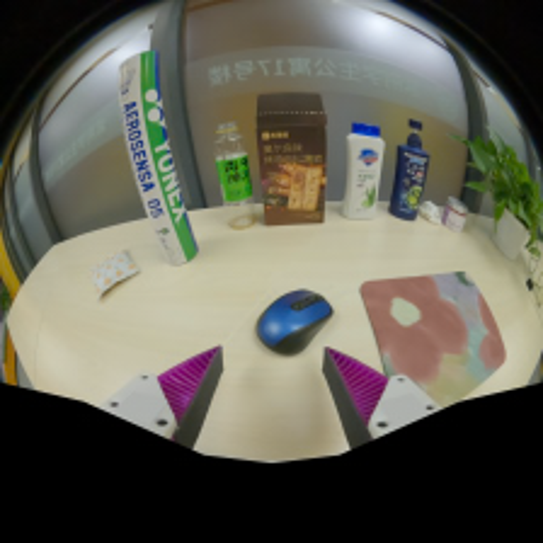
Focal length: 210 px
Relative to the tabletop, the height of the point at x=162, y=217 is 4 inches.
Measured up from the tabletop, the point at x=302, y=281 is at 0 inches.
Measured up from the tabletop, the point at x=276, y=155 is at 6 inches.
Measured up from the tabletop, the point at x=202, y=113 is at 10 inches.
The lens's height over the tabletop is 9 inches.
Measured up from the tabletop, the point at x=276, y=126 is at 8 inches.
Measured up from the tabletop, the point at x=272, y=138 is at 7 inches.
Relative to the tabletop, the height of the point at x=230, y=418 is 0 inches.
